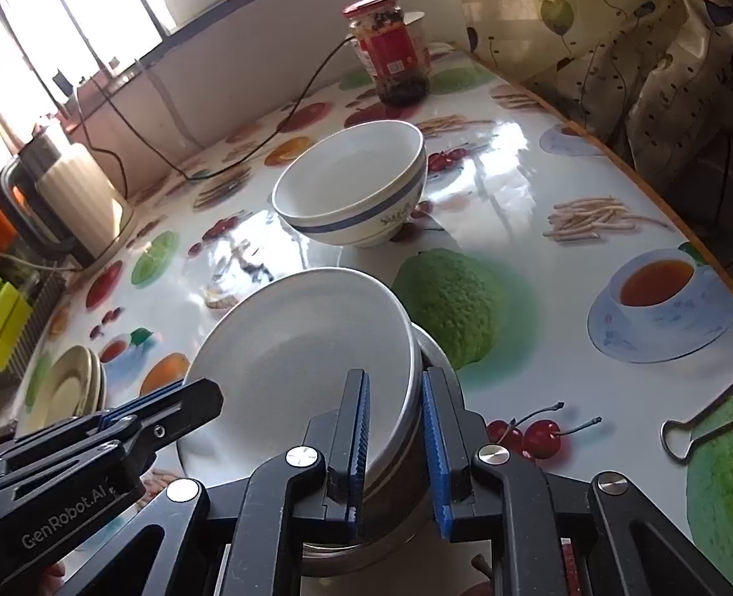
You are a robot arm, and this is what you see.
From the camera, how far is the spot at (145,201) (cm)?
~61.3 centimeters
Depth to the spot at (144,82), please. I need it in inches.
~21.2 inches
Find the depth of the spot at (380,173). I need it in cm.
~26.7 centimeters
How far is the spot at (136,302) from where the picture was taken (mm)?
~385 millimeters
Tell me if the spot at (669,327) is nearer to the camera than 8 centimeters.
No
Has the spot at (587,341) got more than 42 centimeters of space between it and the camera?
No
